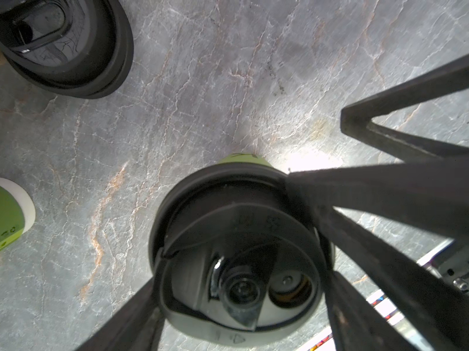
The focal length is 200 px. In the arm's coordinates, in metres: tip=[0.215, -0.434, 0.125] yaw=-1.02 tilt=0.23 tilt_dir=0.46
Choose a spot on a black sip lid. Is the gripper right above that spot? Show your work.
Black sip lid: at (241, 243)
Going straight down, the gripper lands at: (241, 287)
Offset right in the image ≈ 0.000 m
Offset up in the image ≈ 0.028 m
Image right, in the arm's axes = (cos(yaw), sin(yaw)) = (cos(-1.02), sin(-1.02)) = (0.523, -0.852)
Image up, in the arm's axes = (-sin(yaw), cos(yaw)) = (0.852, 0.523)
Move = offset right × image right + offset up × image up = 0.000 × (0.523, -0.852) + 0.028 × (0.852, 0.523) = (0.024, 0.015) m
Goal = tip + move = (0.215, -0.434) + (0.024, 0.015) = (0.239, -0.419) m
Length of the move = √(0.024² + 0.015²) = 0.028 m
Lined up (within 0.02 m)? 0.028 ≥ 0.02, so no
